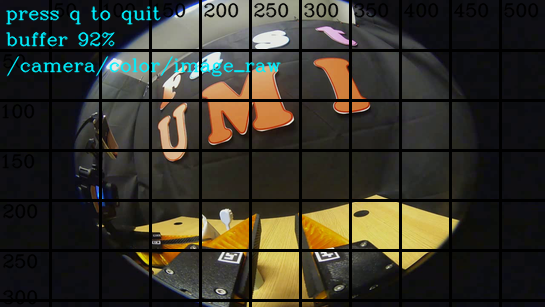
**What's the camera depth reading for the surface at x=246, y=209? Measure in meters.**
Estimated at 0.544 m.

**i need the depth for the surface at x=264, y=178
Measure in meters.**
Approximately 0.517 m.

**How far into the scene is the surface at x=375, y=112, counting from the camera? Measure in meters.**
That's 0.391 m.

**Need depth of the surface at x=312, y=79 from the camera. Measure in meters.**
Somewhere near 0.432 m.

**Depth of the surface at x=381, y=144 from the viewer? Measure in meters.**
I'd estimate 0.402 m.

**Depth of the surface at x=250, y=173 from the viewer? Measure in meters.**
Depth: 0.526 m.

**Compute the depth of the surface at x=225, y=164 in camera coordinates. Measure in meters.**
Somewhere near 0.546 m.

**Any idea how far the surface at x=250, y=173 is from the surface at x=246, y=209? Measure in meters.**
Roughly 0.184 m.

